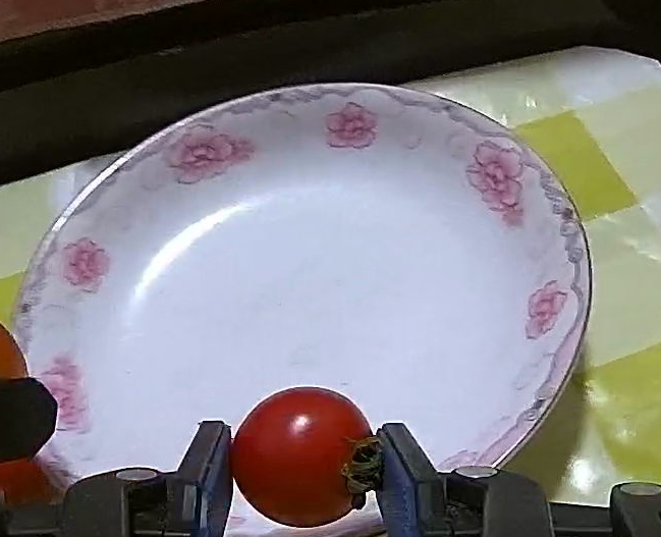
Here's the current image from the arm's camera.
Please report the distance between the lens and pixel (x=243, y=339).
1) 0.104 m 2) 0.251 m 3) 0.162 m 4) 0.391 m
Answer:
2
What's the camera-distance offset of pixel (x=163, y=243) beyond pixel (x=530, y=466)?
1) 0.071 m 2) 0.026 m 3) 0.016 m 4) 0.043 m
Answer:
1
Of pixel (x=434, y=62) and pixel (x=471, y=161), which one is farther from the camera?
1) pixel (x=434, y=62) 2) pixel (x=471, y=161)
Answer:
1
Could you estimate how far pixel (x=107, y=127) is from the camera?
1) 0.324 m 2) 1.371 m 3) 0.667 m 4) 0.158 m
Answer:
1
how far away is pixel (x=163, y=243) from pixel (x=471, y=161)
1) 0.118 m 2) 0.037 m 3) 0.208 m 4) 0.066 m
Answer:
1
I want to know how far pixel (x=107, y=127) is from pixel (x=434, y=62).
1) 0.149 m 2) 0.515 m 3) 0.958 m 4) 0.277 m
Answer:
1
